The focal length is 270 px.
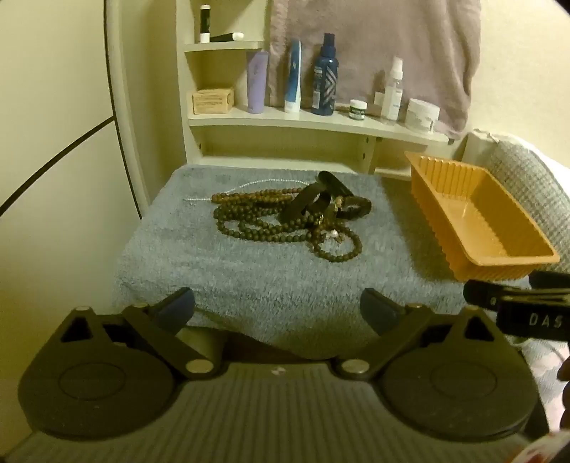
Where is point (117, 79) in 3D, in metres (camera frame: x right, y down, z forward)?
(-0.298, -0.269, 0.369)

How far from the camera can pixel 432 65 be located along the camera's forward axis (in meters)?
0.36

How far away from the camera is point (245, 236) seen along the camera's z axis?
308 mm

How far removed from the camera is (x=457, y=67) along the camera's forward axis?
1.164 feet

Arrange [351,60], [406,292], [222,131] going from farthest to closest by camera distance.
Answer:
[222,131] > [351,60] > [406,292]

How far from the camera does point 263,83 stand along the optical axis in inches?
14.93

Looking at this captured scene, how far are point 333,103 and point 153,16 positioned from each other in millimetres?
378

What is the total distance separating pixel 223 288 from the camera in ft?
0.83

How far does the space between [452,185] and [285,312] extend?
38.7 centimetres

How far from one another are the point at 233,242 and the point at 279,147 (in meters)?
0.26

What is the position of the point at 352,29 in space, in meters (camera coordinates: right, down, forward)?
(0.125, -0.331, 0.345)

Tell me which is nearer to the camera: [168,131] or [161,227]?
[161,227]

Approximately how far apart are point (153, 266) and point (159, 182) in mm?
354

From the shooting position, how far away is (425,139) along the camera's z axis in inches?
15.32

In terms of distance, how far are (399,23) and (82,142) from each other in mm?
575

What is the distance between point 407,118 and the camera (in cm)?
41.4

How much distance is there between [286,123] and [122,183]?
0.35 m

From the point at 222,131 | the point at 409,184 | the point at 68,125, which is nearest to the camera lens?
the point at 68,125

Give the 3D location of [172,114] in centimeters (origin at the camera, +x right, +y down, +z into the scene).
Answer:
(-21.2, -22.4, 47.1)

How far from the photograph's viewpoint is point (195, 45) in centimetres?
31.1

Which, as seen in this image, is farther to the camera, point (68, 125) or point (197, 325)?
point (68, 125)

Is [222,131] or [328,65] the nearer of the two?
[328,65]

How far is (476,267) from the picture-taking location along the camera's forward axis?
0.763ft
